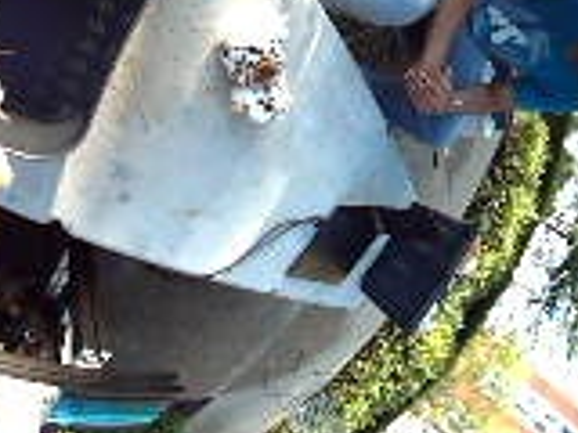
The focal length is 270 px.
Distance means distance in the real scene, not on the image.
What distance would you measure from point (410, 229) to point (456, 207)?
363.6cm

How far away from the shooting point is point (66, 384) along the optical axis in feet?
0.905

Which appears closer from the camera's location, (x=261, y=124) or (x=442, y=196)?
(x=261, y=124)

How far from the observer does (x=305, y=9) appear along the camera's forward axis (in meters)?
0.418

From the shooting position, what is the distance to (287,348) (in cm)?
251.1

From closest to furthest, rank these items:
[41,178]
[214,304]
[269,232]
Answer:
1. [41,178]
2. [269,232]
3. [214,304]

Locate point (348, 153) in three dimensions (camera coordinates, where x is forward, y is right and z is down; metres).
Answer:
(0.701, 0.158, -0.159)

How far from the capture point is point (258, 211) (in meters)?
0.593

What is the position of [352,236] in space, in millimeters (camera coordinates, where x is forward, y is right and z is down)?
(913, 208, 67)

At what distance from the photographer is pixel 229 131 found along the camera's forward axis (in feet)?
1.458

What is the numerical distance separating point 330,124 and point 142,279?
1041mm

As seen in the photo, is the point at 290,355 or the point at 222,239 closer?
the point at 222,239

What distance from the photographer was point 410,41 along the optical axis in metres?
0.721

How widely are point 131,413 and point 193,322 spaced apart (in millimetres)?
1168

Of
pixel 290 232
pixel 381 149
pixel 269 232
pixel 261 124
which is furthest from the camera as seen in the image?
pixel 381 149

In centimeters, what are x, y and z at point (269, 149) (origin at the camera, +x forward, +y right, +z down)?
(52.3, -3.7, -12.9)

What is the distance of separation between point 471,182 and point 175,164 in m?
4.505

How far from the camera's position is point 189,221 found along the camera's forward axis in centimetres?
49.6

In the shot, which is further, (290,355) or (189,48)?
(290,355)

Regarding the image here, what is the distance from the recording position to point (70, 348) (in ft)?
1.172

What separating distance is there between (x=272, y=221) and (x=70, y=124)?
1.549 feet

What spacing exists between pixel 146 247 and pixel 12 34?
411 millimetres

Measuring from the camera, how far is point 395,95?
0.908 meters
